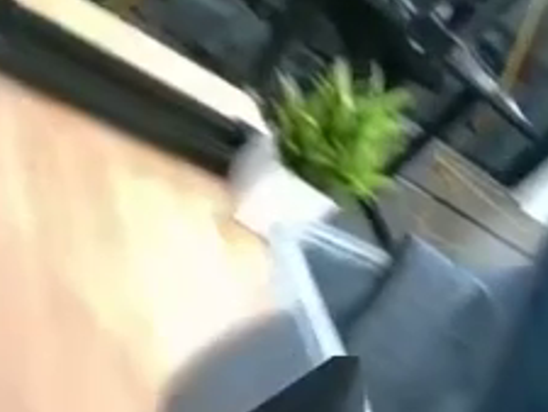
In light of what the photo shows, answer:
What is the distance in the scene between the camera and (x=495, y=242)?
4.46 meters

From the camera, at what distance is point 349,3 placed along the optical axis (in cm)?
284.3

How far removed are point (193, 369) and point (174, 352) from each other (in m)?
0.10

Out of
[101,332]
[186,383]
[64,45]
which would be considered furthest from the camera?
[64,45]

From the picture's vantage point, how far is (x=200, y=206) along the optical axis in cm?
67.0

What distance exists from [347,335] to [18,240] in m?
0.20

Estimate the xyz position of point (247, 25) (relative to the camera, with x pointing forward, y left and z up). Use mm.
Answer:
(3137, 83, 683)

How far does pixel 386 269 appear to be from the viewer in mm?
428

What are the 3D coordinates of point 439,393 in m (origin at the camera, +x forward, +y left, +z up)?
(0.458, -0.098, -0.112)

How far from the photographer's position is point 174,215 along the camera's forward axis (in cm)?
62.9

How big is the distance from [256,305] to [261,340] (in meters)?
0.23

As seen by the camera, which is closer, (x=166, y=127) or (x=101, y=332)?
(x=101, y=332)

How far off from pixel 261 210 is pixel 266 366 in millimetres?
313

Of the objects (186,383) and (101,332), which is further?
(101,332)

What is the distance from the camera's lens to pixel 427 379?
453mm

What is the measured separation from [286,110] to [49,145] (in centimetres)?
17.8

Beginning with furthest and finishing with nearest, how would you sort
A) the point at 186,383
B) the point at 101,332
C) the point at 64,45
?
1. the point at 64,45
2. the point at 101,332
3. the point at 186,383

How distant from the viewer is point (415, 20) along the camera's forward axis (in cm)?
278.8

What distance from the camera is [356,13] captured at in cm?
288.1

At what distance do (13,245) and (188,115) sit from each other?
26.8 centimetres

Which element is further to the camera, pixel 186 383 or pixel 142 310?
pixel 142 310

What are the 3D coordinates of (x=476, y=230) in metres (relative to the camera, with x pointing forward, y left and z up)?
(4.339, -1.138, -0.134)

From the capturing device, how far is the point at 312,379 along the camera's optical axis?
96 millimetres
